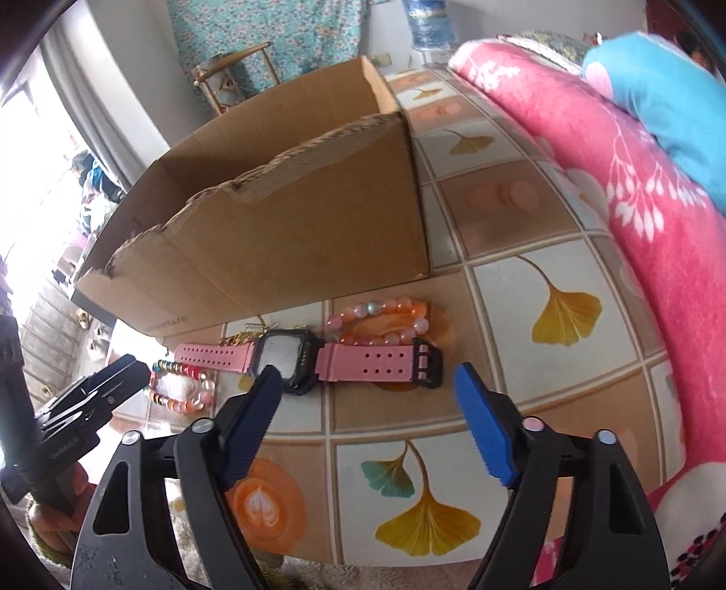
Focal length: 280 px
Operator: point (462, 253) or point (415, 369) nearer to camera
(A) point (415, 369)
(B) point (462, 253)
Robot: A
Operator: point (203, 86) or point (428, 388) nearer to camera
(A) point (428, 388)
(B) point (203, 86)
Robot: A
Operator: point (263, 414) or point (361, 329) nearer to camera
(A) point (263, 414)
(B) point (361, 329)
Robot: A
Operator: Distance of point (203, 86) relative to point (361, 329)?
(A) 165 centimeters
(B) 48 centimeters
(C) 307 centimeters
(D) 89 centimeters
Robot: A
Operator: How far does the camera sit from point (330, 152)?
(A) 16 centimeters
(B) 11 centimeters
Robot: B
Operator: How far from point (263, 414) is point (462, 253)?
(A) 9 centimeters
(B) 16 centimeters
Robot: B
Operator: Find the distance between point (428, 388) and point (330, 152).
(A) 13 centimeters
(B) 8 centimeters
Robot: A
